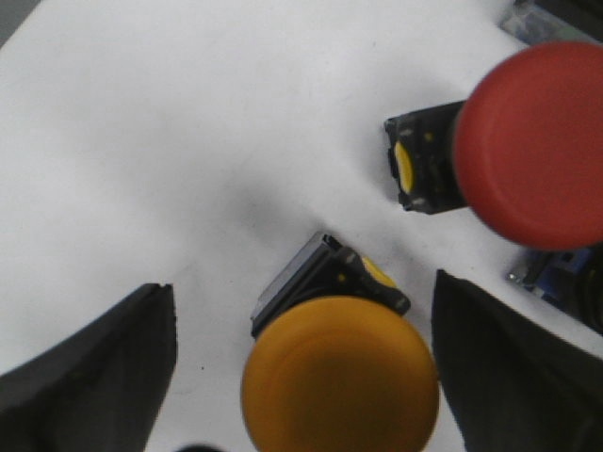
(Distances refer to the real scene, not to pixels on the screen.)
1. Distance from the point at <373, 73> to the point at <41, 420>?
~13.6 cm
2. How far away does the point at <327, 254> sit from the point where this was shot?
~13.0 cm
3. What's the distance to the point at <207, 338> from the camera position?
~16.6 cm
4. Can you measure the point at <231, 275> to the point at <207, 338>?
~2.4 cm
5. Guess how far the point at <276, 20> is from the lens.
~15.7 cm
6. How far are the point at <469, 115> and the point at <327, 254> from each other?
~5.7 cm
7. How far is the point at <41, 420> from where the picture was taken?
~6.0 cm
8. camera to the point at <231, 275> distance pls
~16.4 cm
